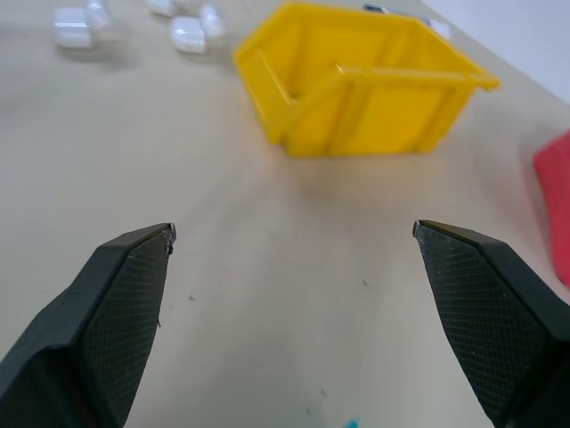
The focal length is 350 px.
Find the distance between point <432, 278> and the camera. -> About 9.4cm.
distance from camera to point <232, 299>? -> About 19.1cm.
how about point <492, 400>, is it farther than 10cm from the camera
(yes/no) -> No.
which is deeper point <525, 218> or point <472, 267> -> Point <525, 218>.
Distance from camera: which is greater, point <290, 243> or point <171, 251>? -> Point <290, 243>.
Give the 3D distance separating point <171, 251> and point <525, 218>. -> About 31.2cm.
